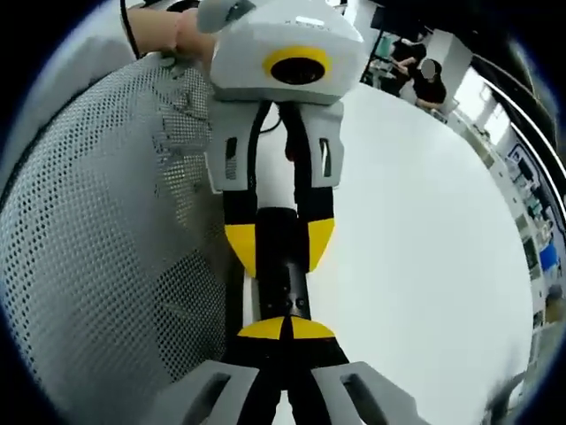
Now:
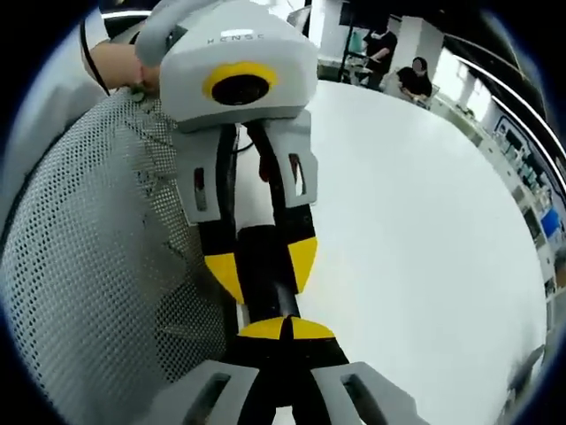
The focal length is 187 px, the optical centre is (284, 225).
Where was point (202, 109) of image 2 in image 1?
[253, 81]
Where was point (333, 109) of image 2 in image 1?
[355, 108]
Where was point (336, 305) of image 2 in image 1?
[341, 294]
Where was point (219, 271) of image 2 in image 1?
[237, 241]
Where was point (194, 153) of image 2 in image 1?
[229, 122]
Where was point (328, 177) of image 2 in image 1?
[345, 172]
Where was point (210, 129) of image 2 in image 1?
[248, 102]
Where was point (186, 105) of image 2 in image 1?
[241, 76]
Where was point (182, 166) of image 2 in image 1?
[215, 133]
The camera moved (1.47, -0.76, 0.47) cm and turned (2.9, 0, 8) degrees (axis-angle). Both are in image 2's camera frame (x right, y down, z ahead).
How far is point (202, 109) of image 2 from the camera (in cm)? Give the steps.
Same point in image 1: (253, 81)
Lens distortion: too large to triangulate
Estimated depth ~ 6.7 cm
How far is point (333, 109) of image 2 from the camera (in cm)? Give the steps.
Same point in image 1: (355, 108)
Lens distortion: too large to triangulate
Estimated depth ~ 37.3 cm
